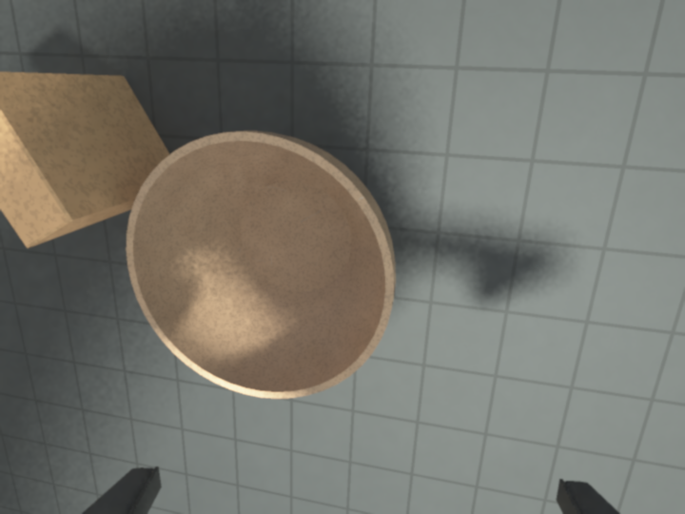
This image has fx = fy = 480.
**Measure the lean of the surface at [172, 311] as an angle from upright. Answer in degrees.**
8°

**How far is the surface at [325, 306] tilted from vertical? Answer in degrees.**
39°

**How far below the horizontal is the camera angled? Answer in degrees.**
67°

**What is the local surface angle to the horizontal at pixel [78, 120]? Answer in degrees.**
90°

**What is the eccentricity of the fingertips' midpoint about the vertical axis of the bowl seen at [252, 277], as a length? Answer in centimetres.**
6 cm

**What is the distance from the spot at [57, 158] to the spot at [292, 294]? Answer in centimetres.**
11 cm

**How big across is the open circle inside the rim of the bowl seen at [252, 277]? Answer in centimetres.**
9 cm

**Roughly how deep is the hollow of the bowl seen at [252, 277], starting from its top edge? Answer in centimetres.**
5 cm

